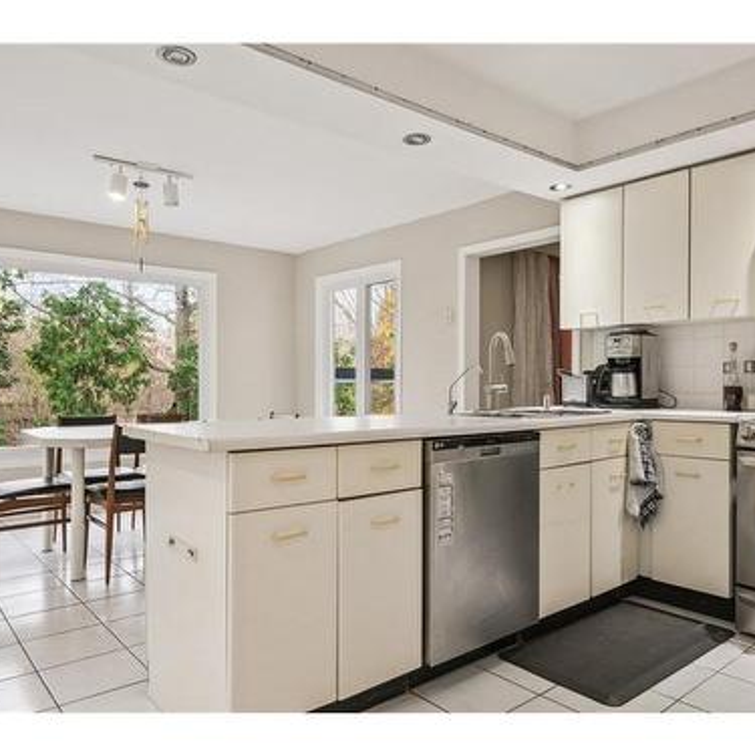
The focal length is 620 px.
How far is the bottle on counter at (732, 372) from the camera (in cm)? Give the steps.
Opposite edges: (732, 341), (733, 411)
True size ≈ 36.2 cm
Apparent size = √((733 − 732)² + (411 − 341)²) = 70 px
Depth = focal length × true size ÷ apparent size = 620 × 36.2 ÷ 70 = 320.6 cm
